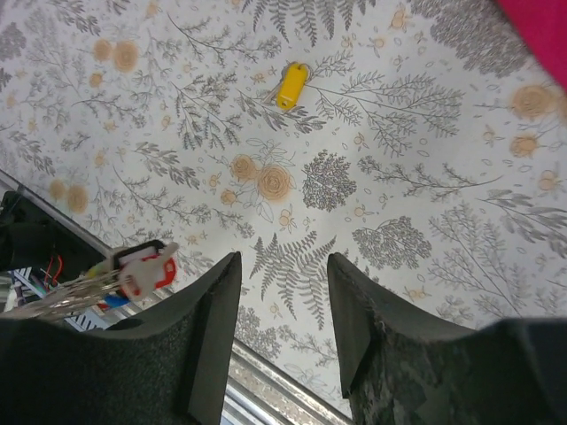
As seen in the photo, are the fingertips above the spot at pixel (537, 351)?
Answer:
yes
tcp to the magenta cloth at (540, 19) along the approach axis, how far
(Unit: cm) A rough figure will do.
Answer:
approx. 23 cm
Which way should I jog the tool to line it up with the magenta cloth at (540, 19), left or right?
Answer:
right
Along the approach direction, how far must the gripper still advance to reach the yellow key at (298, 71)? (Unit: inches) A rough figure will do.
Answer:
approx. 11 in
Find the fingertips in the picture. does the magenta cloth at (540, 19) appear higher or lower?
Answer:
higher
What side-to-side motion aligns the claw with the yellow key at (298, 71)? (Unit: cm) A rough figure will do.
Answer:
1 cm right
